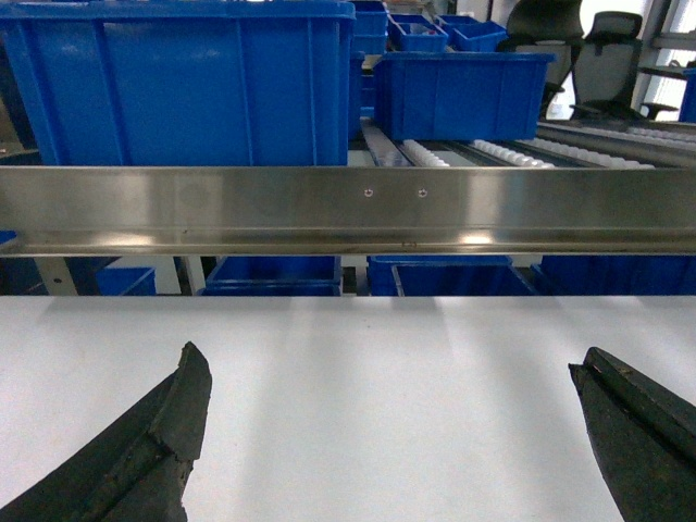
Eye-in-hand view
(1) Between the spot at column 465, row 149 and the spot at column 89, row 331, how far is it?
[1] 30cm
[2] 19cm
[3] 76cm
[4] 48cm
Solution: [3]
(2) between the spot at column 628, row 493 and the spot at column 454, row 444 which is further from camera
[1] the spot at column 454, row 444
[2] the spot at column 628, row 493
Solution: [1]
(3) Now determine: the spot at column 89, row 331 or the spot at column 243, row 100, which is farther from the camera?
[1] the spot at column 89, row 331
[2] the spot at column 243, row 100
Solution: [1]
(4) What is the true 3D distance from the spot at column 74, row 349 to the spot at column 396, row 187?
[1] 86cm
[2] 40cm
Solution: [2]
(5) closer to camera: the spot at column 465, row 149 or the spot at column 396, row 187?
[1] the spot at column 465, row 149
[2] the spot at column 396, row 187
Solution: [2]
(6) How much distance separates the camera from the spot at column 74, row 349?
[1] 138cm
[2] 49cm
[3] 82cm
[4] 29cm
Solution: [2]
(7) Find the distance between the spot at column 454, row 444 and the spot at column 628, row 493.
[1] 52cm
[2] 32cm
Solution: [2]
